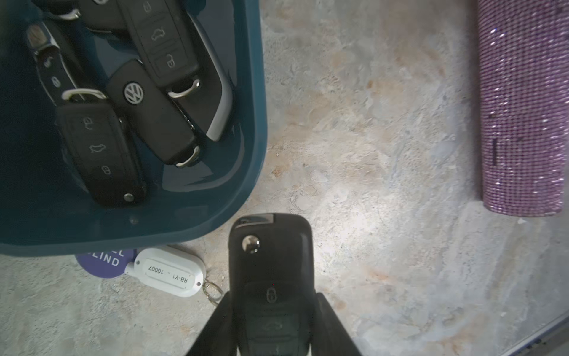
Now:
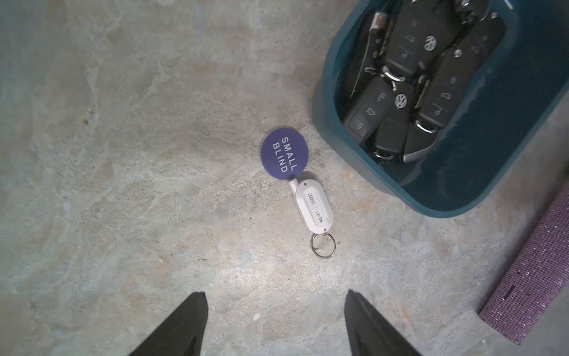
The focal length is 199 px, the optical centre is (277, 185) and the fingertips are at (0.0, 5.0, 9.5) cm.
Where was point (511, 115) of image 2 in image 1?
out of view
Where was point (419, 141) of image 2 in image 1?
[210, 101]
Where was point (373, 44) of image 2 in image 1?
[45, 71]
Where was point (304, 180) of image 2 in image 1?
[135, 259]
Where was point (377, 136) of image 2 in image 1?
[154, 147]
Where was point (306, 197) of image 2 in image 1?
[148, 273]
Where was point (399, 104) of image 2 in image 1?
[135, 98]
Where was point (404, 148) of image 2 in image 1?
[199, 127]
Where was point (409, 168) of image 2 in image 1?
[236, 137]
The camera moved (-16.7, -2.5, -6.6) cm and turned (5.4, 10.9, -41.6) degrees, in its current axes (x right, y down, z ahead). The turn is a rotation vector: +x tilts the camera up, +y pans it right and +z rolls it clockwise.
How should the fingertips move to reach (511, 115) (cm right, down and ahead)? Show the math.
Same point in image 1: out of view, so can't triangulate
Depth: about 16.9 cm
Right of the camera: about 19.9 cm
Down from the camera: about -5.7 cm
From the fingertips = (right, down, depth) - fingertips = (19.9, -5.7, 16.9) - (0.0, 5.0, 9.5) = (19.9, -10.7, 7.4) cm
Is that point where the fingertips would close? no
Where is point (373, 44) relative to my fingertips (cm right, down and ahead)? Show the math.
Same point in image 1: (45, 71)
Lens distortion: small
Corrected for the turn = (45, 71) rotated by (-5.4, -10.9, 41.6) degrees = (126, -76)
Shift in x = 126 - 373 = -247 px
Pixels from centre = 126 - 277 = -151 px
Depth = (focal length * move right - pixels from centre * move ahead) / shift = (199 * (-16.7) - (-151) * (-6.6)) / (-247) = (-3323.3 - 996.6) / (-247) = -4319.9 / (-247) = 17.5 cm
Right of the camera: about 8.5 cm
Down from the camera: about -11.7 cm
From the fingertips = (right, down, depth) - fingertips = (8.5, -11.7, 17.5) - (0.0, 5.0, 9.5) = (8.5, -16.7, 8.0) cm
Is that point where the fingertips would close? no
